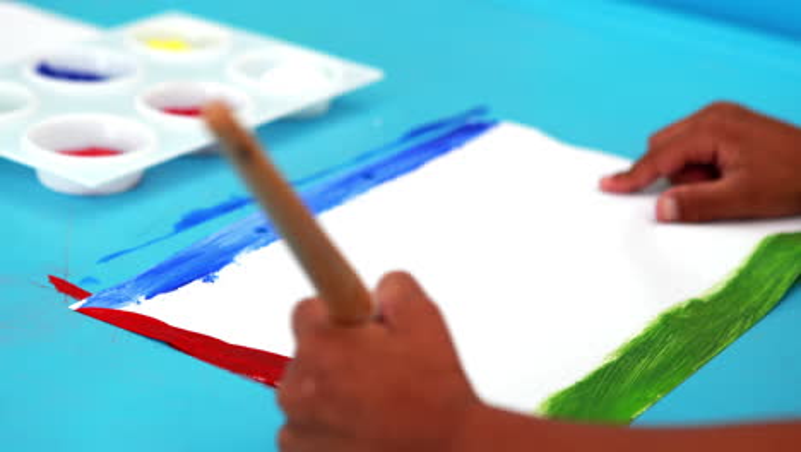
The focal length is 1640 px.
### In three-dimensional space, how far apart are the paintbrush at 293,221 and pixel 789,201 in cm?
Approximately 37.9 centimetres.

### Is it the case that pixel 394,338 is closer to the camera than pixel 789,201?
Yes

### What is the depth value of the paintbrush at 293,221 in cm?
The camera is 58.1 centimetres from the paintbrush at 293,221.

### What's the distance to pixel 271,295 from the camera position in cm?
Somewhere near 77.5 centimetres.

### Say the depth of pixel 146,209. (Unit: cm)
84.8 centimetres from the camera.

